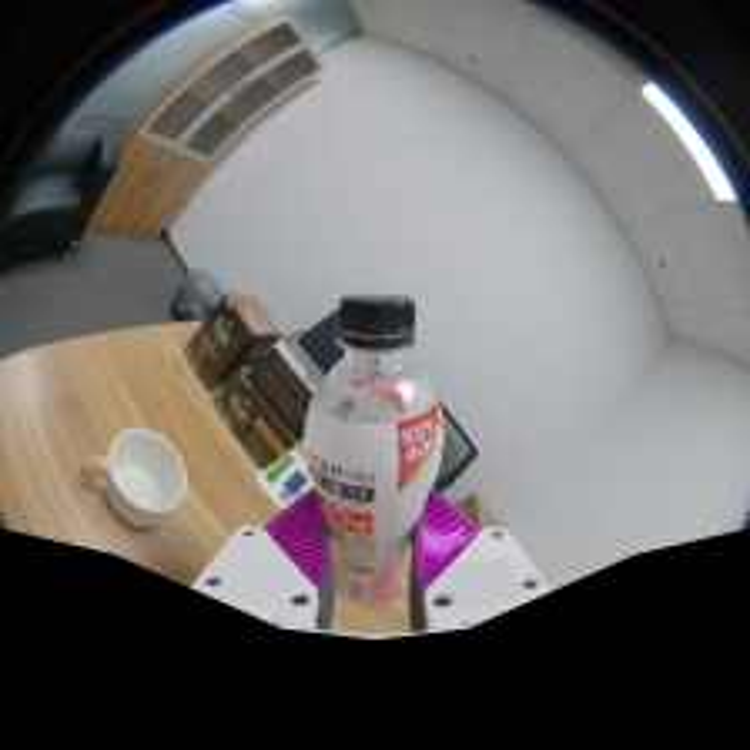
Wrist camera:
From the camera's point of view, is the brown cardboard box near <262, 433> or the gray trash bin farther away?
The gray trash bin

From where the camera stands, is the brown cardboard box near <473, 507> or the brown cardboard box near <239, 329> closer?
The brown cardboard box near <239, 329>

